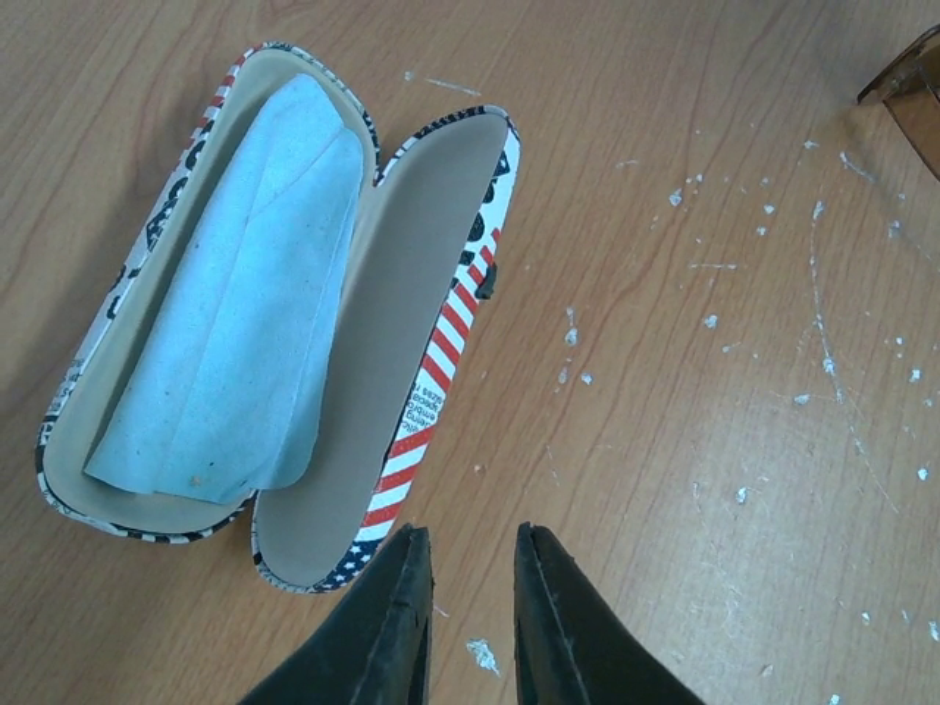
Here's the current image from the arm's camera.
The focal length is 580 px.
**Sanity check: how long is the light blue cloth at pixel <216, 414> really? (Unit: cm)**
13.4 cm

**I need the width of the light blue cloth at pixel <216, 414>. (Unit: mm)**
51 mm

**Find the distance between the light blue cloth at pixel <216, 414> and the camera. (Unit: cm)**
17.3 cm

